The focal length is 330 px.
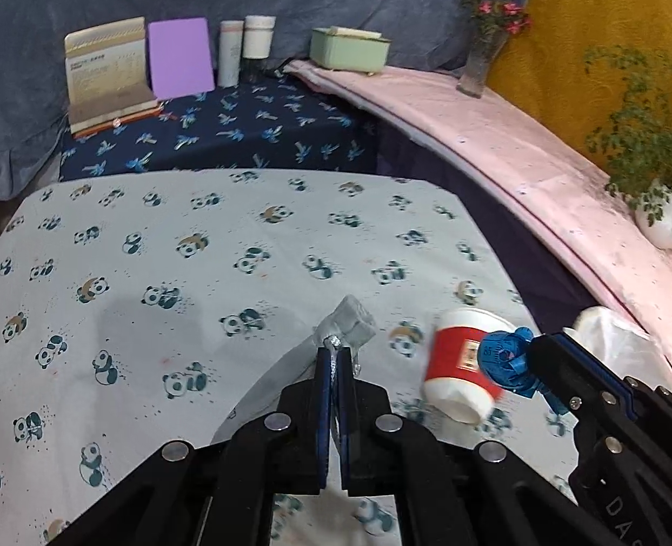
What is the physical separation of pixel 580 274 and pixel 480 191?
30.0cm

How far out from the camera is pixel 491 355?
0.136 metres

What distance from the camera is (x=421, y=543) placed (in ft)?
0.139

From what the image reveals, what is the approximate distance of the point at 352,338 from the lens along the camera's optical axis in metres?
0.130

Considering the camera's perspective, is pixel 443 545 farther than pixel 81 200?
No

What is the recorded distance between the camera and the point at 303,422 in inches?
3.19

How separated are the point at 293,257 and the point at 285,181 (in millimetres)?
142

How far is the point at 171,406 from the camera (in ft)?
0.681

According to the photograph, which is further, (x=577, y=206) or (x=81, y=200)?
(x=577, y=206)

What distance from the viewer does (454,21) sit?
2.904 feet

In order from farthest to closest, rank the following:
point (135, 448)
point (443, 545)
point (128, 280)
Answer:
1. point (128, 280)
2. point (135, 448)
3. point (443, 545)

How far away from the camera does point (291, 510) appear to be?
0.176 metres

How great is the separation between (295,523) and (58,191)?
0.510 m

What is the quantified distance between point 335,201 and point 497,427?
311mm

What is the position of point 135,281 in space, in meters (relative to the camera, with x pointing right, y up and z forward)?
(-0.191, -0.009, 0.277)

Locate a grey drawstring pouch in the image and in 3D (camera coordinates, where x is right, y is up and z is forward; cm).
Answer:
(347, 327), at (0.5, -2.2, 13.1)

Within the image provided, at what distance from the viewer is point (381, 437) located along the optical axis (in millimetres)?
73

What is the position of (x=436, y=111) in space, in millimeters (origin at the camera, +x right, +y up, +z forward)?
(236, 377, 689)
